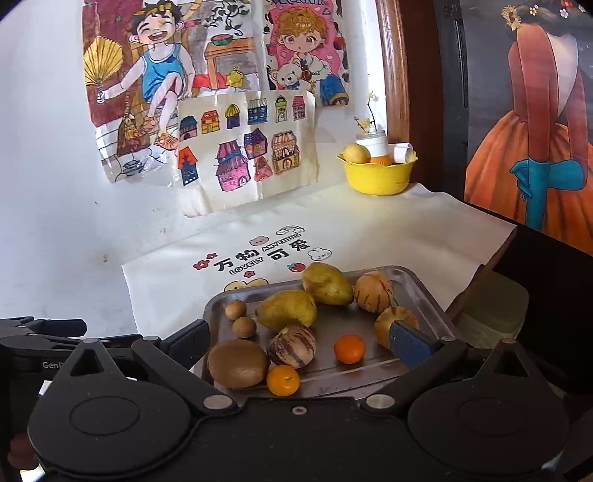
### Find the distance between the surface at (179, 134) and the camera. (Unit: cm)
47.5 cm

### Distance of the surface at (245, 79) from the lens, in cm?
51.0 cm

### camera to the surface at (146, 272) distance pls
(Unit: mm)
479 mm

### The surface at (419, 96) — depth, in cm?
64.3 cm

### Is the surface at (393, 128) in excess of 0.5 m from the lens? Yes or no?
Yes

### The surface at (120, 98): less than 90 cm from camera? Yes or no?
Yes

